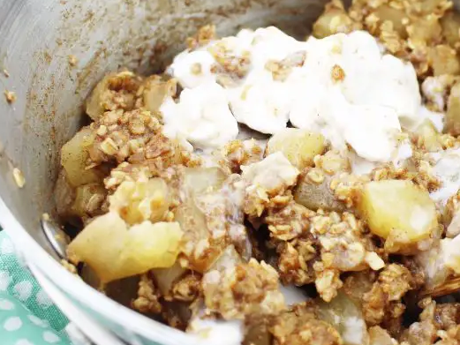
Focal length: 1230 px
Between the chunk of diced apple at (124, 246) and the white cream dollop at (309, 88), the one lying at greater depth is the white cream dollop.
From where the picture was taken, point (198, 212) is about 30.4 centimeters away.
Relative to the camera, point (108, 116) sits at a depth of 33.7 centimeters.
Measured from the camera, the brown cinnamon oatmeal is 31.9 centimeters away.
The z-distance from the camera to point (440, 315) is 30.9 centimeters.
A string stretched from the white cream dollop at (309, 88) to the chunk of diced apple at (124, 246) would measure 8.0 centimeters.
